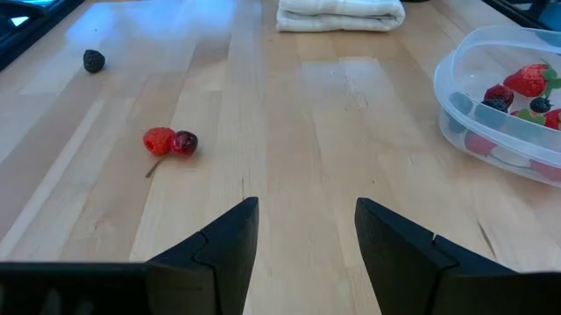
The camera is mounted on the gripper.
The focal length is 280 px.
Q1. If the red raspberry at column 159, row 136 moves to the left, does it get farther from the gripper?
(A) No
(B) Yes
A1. (B) Yes

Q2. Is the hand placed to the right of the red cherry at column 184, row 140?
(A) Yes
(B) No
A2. (A) Yes

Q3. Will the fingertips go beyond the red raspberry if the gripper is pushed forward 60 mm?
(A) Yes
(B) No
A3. (B) No

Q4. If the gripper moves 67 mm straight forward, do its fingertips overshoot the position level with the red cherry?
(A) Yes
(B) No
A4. (B) No

